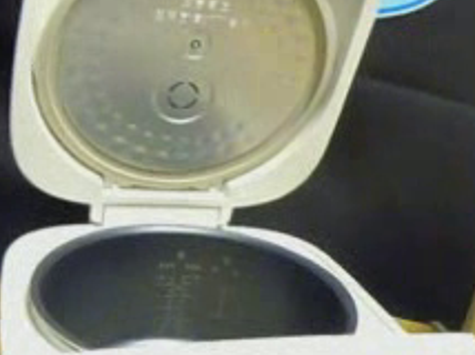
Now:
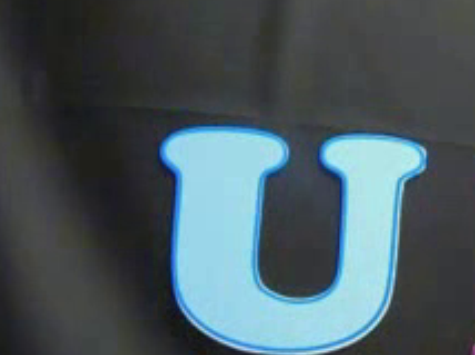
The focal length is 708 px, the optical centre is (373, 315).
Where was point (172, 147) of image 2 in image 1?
out of view
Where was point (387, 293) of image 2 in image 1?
out of view
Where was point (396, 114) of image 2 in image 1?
out of view
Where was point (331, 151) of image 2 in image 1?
out of view
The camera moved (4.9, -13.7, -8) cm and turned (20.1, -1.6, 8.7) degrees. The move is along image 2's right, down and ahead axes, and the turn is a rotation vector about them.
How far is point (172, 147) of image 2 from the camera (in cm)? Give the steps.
Same point in image 1: out of view, so can't triangulate
Depth ≈ 84.2 cm
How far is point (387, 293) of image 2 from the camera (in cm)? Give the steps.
Same point in image 1: out of view, so can't triangulate
Depth ≈ 85.2 cm
